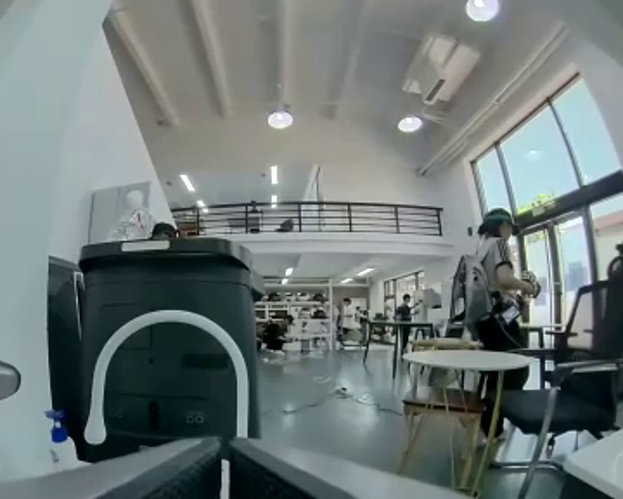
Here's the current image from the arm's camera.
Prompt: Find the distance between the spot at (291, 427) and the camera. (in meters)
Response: 1.673 m

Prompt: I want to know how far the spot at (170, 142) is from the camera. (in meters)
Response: 5.348 m

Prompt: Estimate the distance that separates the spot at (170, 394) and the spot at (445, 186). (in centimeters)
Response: 684.6 cm

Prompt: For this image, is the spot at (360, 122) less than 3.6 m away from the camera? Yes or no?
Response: no

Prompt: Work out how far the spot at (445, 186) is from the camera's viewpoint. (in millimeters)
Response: 6153 mm

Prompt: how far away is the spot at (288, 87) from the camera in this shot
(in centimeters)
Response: 501.2 cm

